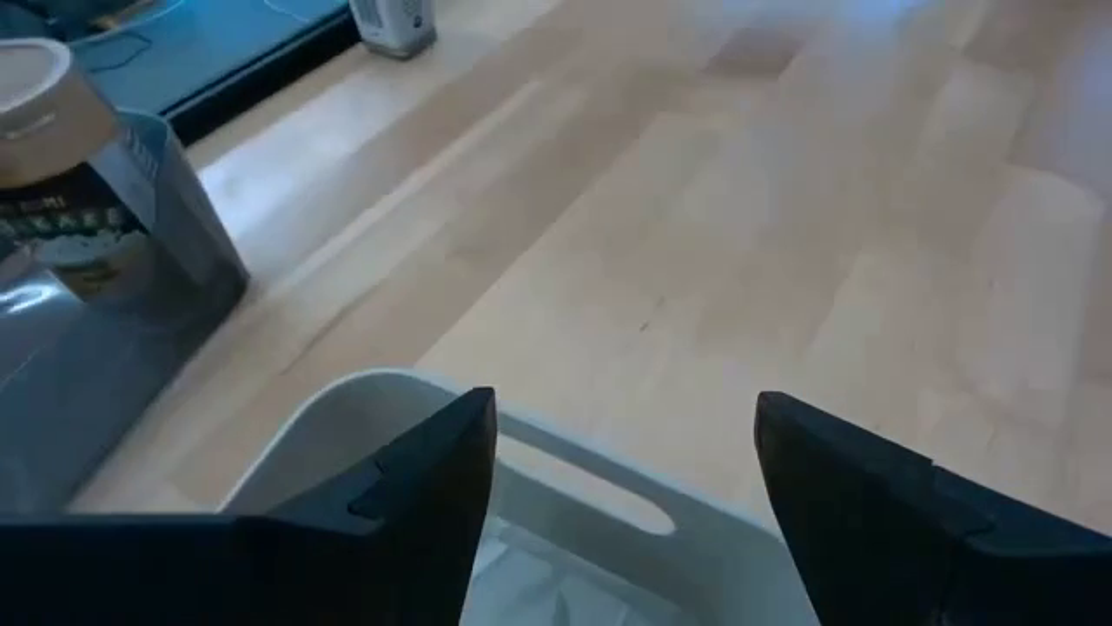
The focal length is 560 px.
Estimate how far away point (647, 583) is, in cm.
18.8
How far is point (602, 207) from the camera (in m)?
0.307
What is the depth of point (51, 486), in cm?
21.7
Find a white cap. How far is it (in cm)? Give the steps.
Pixel: (59, 122)
Opposite edges: (59, 44), (59, 173)
Size in pixels = 173 − 44 = 129 px
Actual size ≈ 4.7 cm
Distance from the camera = focal length × actual size ÷ size in pixels = 560 × 4.7 ÷ 129 = 20.4 cm
